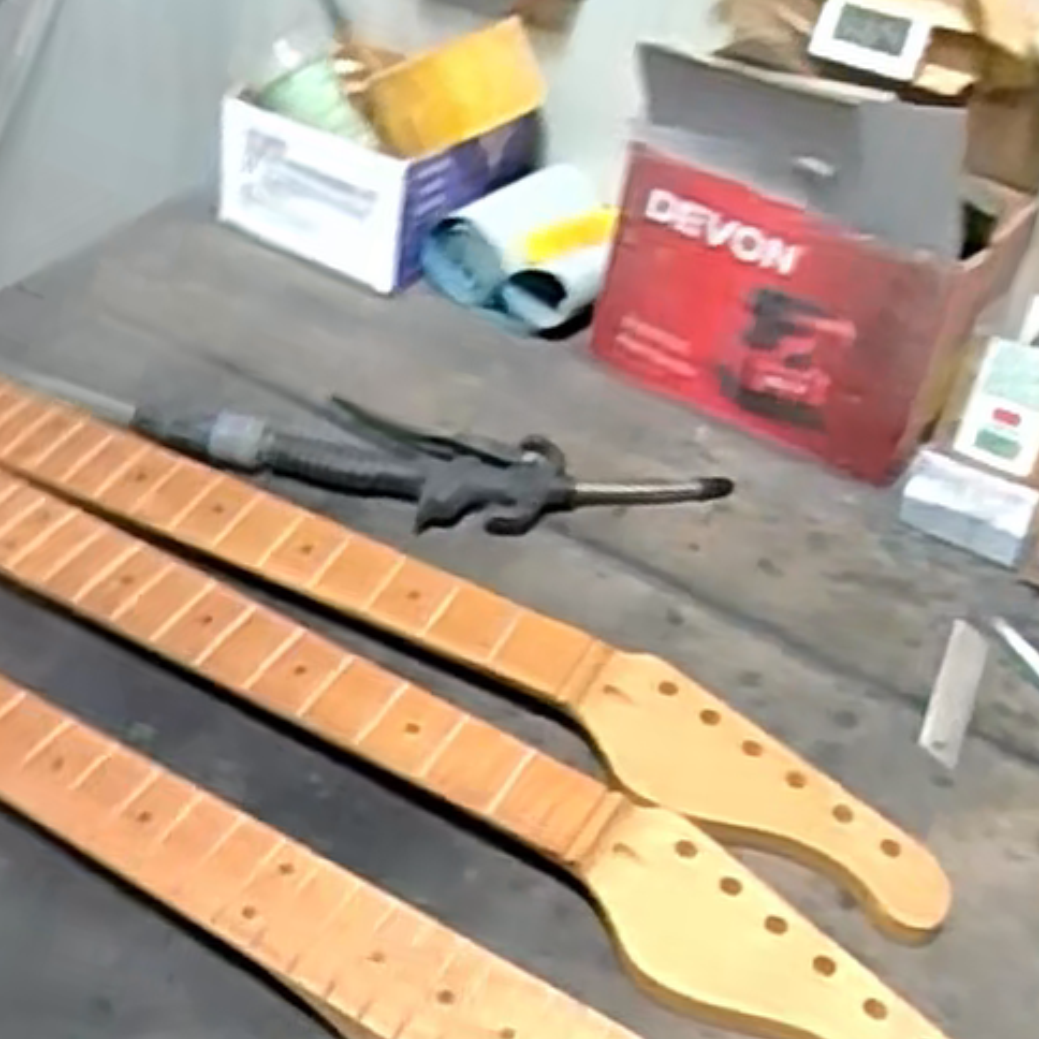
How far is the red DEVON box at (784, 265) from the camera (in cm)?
85.0
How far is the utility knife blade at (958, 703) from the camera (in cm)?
74.8
